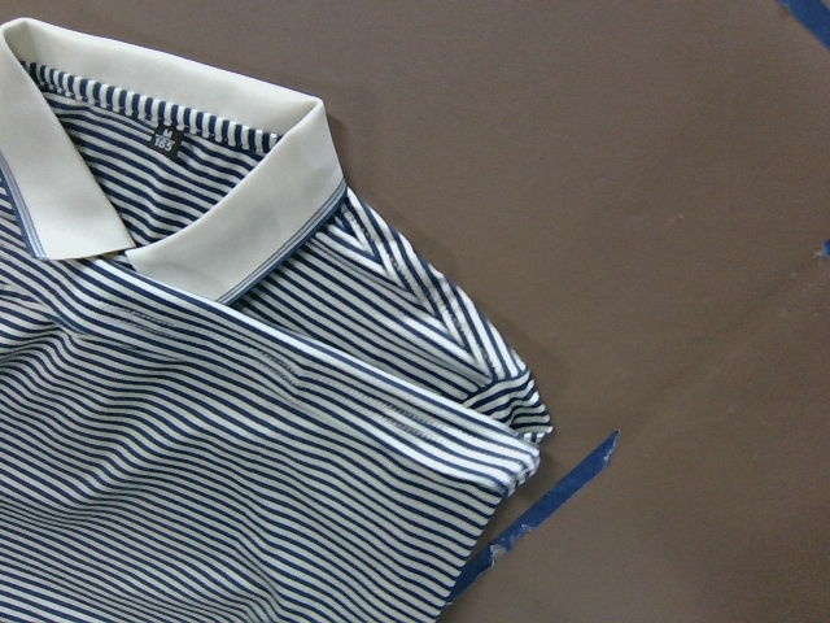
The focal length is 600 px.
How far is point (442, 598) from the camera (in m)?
0.304
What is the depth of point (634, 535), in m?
0.299
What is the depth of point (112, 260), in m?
0.282
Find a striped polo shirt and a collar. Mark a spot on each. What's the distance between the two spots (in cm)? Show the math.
Striped polo shirt: pixel (266, 421), depth: about 29.8 cm
Collar: pixel (217, 256), depth: about 27.8 cm
Gap in the image plane: about 8.2 cm
Depth gap = 29.8 - 27.8 = 2.0 cm
Total distance = sqrt(gap in the image plane^2 + depth gap^2) = sqrt(8.2^2 + 2.0^2) = 8.4 cm
